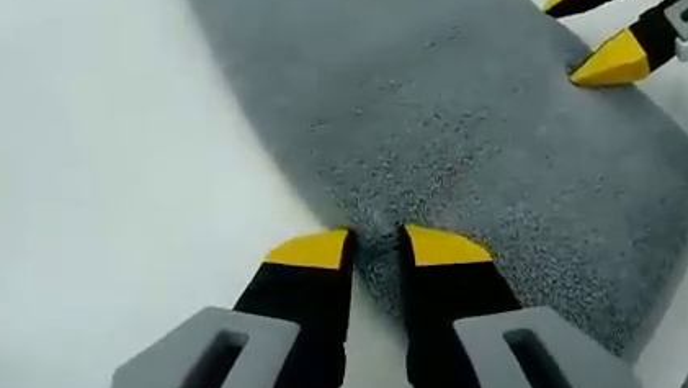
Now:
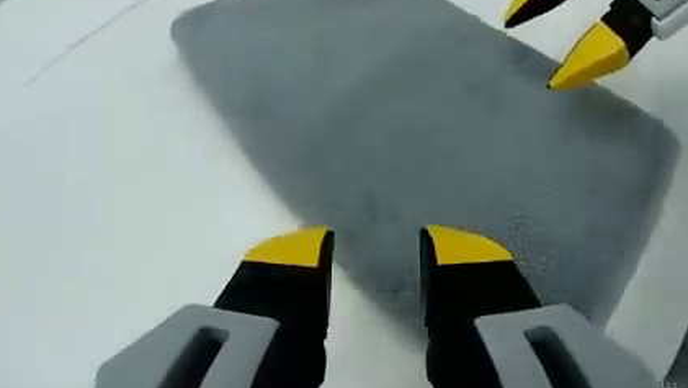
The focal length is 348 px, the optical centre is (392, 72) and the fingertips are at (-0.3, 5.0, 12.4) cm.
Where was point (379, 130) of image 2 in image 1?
[399, 94]
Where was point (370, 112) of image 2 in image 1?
[391, 72]
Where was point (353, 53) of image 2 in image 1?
[381, 3]
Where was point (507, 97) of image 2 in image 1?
[539, 82]
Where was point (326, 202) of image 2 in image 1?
[323, 165]
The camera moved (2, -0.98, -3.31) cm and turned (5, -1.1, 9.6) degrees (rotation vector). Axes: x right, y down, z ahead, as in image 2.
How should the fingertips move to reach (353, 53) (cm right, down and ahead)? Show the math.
In image 1: (381, 3)
Lens distortion: small
With the camera's turn undone = (381, 3) rotated by (-5, 1.1, -9.6) degrees = (379, 36)
Shift in x = 379 - 353 = 26 px
Pixels from centre = 379 - 392 = -13 px
Depth = (focal length * move right - pixels from centre * move ahead) / shift = (348 * 2 - (-13) * (-3.31)) / 26 = (696 - 43.03) / 26 = 652.97 / 26 = 25.1 cm
Right of the camera = (x - centre x) * depth / focal length = (353 - 392) * 25.1 / 348 = -2.8 cm
Down from the camera = (y - centre y) * depth / focal length = (53 - 72) * 25.1 / 348 = -1.4 cm
Offset = (right, down, depth) - fingertips = (-2.8, -1.4, 25.1) - (-0.3, 5.0, 12.4) = (-2.5, -6.4, 12.7) cm
Between the fingers? no
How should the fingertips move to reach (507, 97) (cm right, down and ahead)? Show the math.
In image 1: (539, 82)
Lens distortion: too large to triangulate
Depth ≈ 22.7 cm
Right of the camera ≈ 7.8 cm
Down from the camera ≈ 1.7 cm
Offset = (right, down, depth) - fingertips = (7.8, 1.7, 22.7) - (-0.3, 5.0, 12.4) = (8.1, -3.3, 10.3) cm
Between the fingers? no
